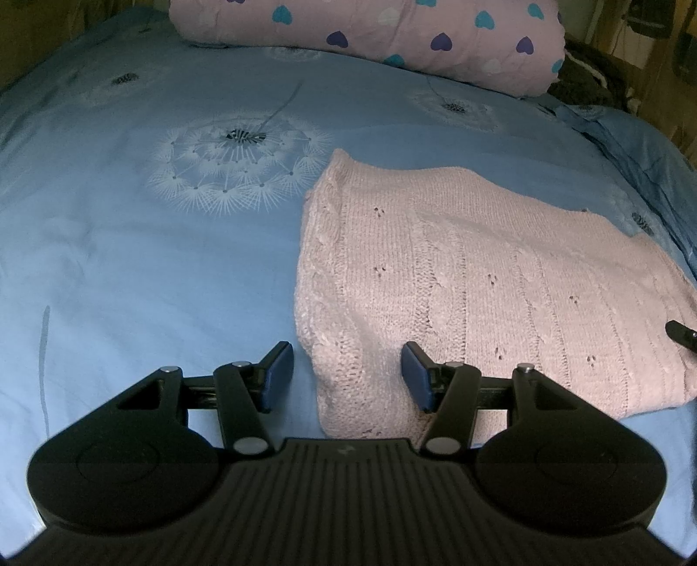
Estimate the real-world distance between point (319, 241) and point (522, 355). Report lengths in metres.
0.131 m
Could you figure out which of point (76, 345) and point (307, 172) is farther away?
point (307, 172)
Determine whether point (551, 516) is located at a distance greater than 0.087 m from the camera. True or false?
false
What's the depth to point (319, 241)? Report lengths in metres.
0.185 m
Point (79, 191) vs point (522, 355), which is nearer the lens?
point (522, 355)
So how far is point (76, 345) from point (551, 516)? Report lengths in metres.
0.235 m
